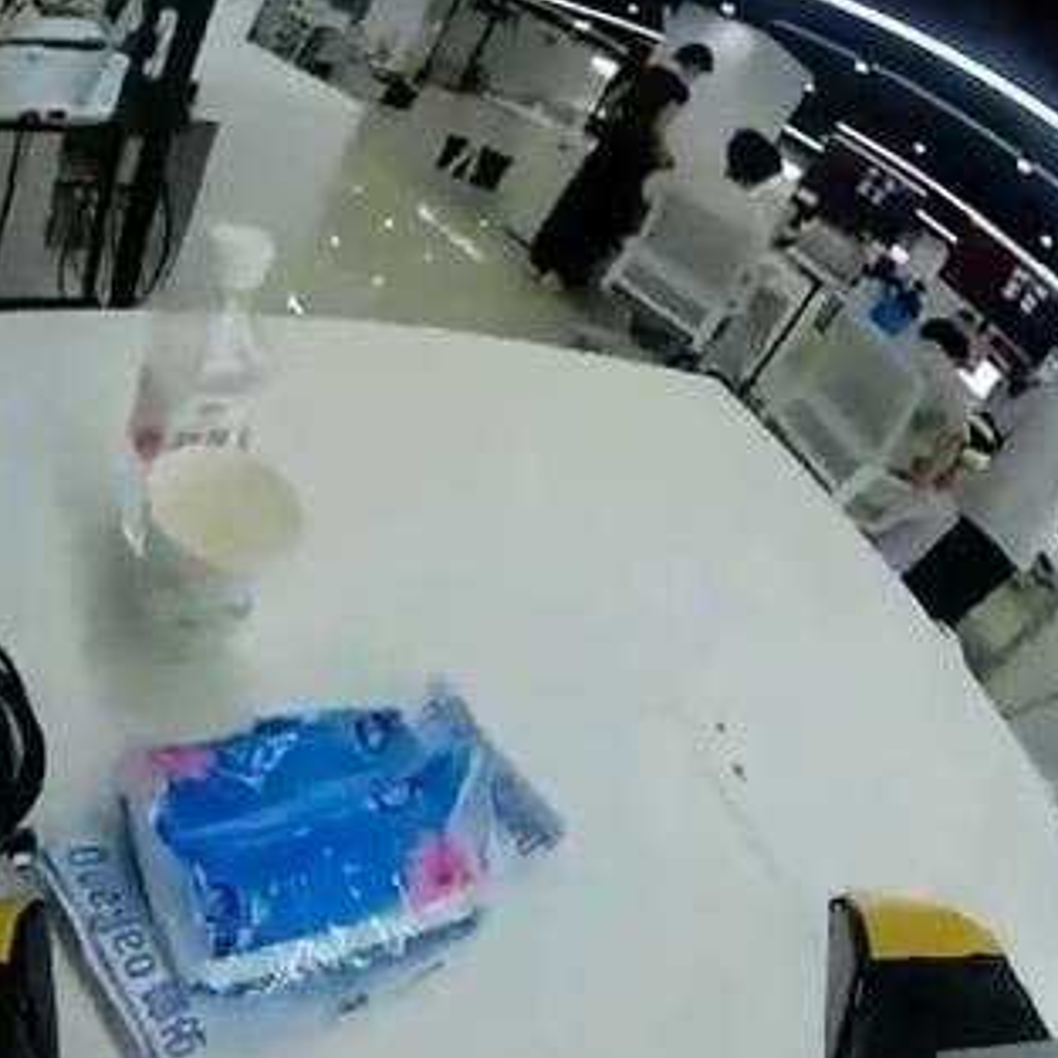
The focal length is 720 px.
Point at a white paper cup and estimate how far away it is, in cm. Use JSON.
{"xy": [224, 515], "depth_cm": 29.3}
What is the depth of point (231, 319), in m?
0.285
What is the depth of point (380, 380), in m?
0.585
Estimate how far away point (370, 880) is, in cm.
26.2
